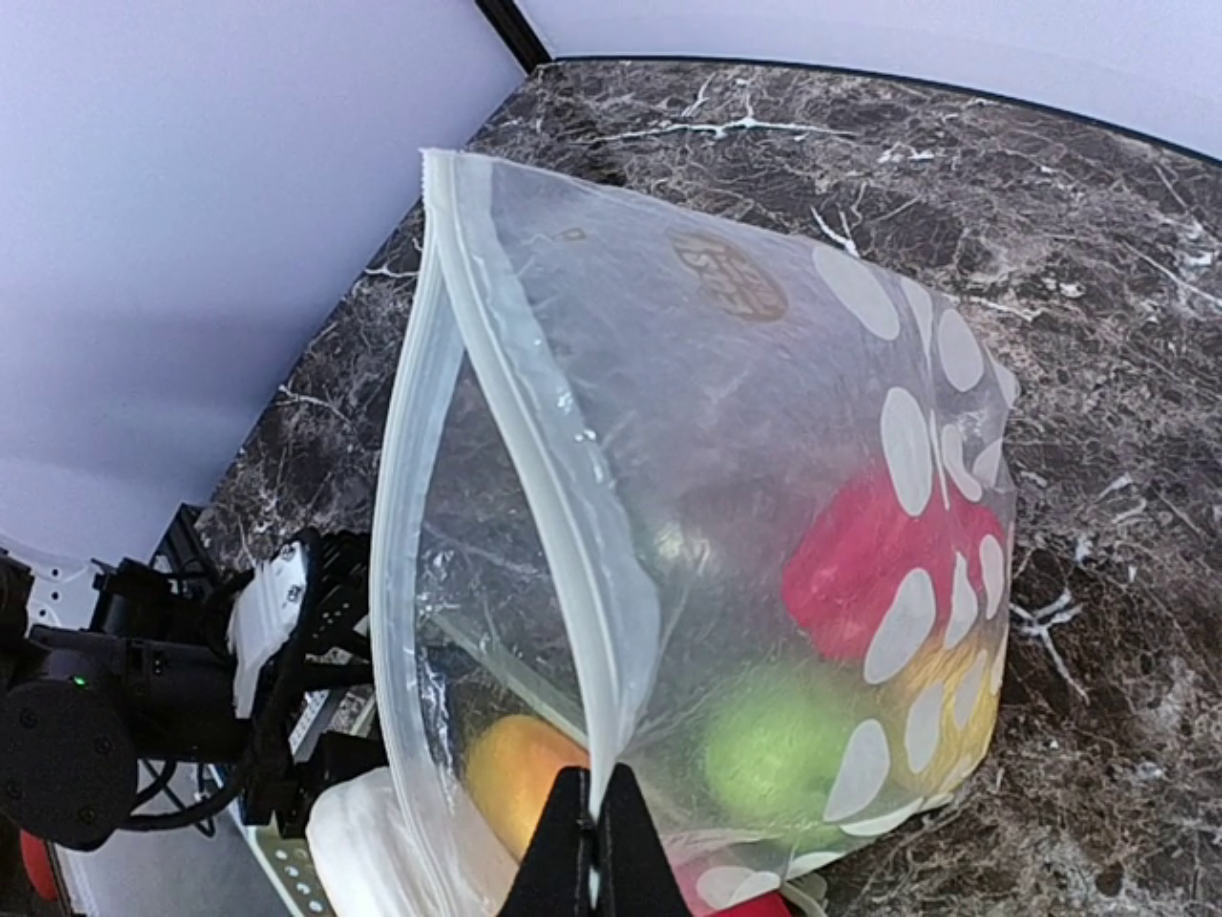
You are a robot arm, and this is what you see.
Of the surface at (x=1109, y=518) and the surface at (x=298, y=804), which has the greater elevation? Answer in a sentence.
It's the surface at (x=298, y=804).

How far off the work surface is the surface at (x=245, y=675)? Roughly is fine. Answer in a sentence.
Its height is 182 millimeters.

